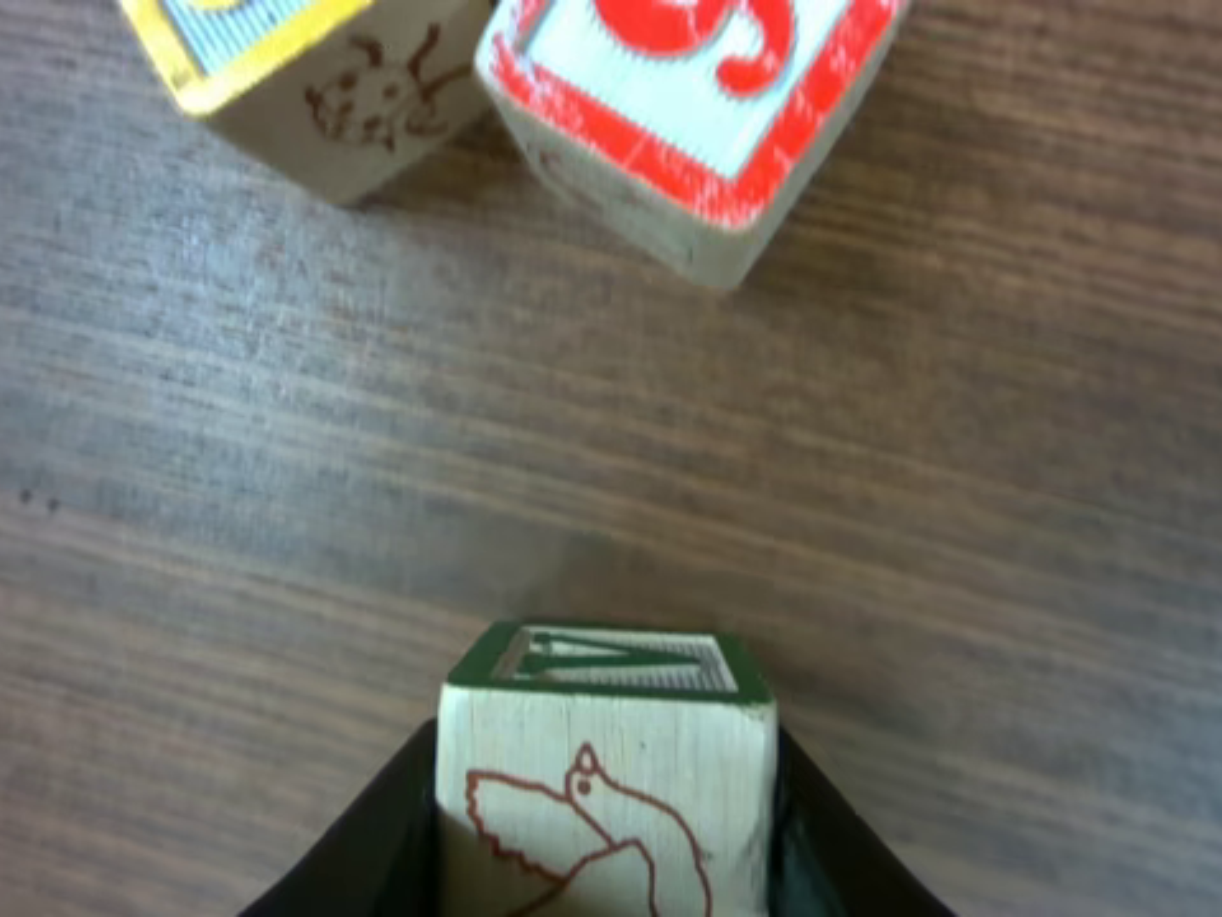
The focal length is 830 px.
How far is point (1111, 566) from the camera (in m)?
0.10
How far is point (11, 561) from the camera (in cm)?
11.3
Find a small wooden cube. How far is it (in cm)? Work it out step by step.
Position in the image: (607, 724)
Opposite edges: (436, 770), (775, 770)
Size in the image = 775 - 436 = 339 px
Physical size: about 3.0 cm
Depth = focal length * physical size / size in the image = 830 * 3.0 / 339 = 7.3 cm
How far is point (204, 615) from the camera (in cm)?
11.0
